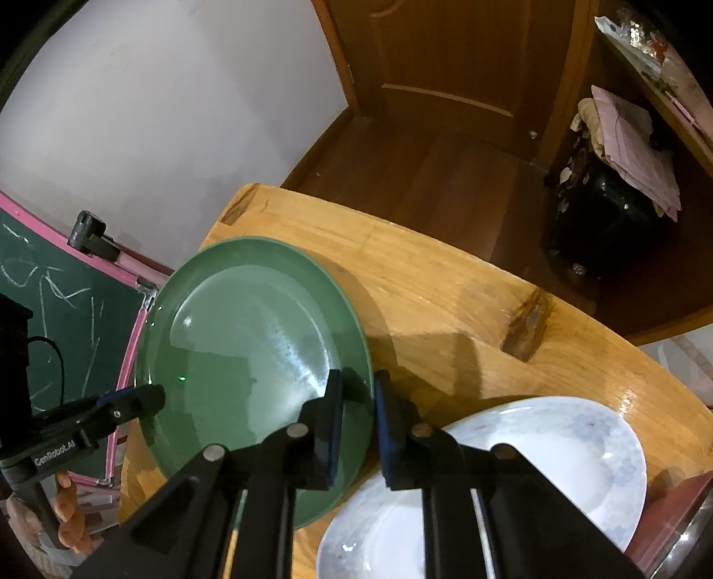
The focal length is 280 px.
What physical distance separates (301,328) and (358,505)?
9.3 centimetres

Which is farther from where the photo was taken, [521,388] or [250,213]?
[250,213]

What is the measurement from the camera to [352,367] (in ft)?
0.41

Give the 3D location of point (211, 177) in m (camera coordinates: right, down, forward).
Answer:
(-0.441, -0.392, 0.674)

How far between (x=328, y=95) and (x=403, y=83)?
1.042 feet

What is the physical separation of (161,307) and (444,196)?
955 mm

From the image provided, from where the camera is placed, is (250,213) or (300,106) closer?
(250,213)

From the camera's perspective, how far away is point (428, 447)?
0.07 metres

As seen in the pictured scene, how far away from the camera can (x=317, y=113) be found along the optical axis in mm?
907

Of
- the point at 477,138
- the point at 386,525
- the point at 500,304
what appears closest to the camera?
the point at 386,525

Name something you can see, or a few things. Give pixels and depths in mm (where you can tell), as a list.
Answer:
- wooden table (446, 285): 139 mm
- white plate (579, 454)
- green plate (250, 339): 153 mm

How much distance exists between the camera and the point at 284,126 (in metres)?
0.81

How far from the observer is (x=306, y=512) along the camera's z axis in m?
0.11

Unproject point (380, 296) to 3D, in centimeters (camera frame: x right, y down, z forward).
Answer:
(1.2, -0.5, 14.6)

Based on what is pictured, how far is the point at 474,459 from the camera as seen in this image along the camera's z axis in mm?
65

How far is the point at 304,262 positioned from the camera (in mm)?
139

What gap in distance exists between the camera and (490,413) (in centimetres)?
8.9

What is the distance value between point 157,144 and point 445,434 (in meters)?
0.80
